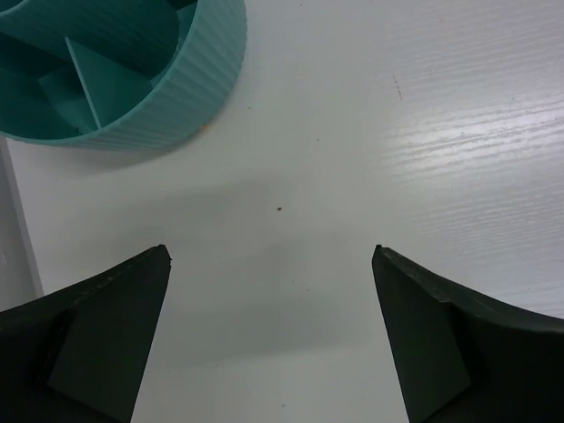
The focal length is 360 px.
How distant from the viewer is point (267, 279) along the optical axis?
244 millimetres

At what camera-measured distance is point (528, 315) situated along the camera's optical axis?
3.02 inches

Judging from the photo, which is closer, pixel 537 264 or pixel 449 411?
pixel 449 411

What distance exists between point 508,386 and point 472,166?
18.3 centimetres

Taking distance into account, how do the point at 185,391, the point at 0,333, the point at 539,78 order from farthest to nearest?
1. the point at 185,391
2. the point at 539,78
3. the point at 0,333

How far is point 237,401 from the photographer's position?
256 mm

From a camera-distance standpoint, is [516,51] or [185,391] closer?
[516,51]

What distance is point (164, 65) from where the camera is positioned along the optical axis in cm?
21.5

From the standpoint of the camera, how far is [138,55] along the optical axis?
0.628 feet

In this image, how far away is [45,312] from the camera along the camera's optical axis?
0.263 ft

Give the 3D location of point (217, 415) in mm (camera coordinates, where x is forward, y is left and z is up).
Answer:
(259, 47, -149)

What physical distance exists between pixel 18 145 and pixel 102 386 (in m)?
0.25

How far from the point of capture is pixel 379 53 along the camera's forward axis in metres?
0.22

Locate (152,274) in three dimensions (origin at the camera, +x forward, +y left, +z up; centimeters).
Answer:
(13.3, 4.8, -2.3)

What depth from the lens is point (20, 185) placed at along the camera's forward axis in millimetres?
270

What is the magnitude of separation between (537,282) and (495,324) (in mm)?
192

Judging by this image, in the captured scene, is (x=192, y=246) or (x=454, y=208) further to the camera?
(x=192, y=246)

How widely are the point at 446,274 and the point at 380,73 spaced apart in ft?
0.44

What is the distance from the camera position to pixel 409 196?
0.735ft

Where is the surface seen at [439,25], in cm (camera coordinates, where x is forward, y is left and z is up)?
(21.3, -9.6, 11.2)

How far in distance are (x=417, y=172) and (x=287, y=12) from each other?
5.19 inches

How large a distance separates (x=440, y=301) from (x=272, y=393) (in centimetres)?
20.2

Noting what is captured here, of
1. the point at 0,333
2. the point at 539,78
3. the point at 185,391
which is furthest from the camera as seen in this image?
the point at 185,391
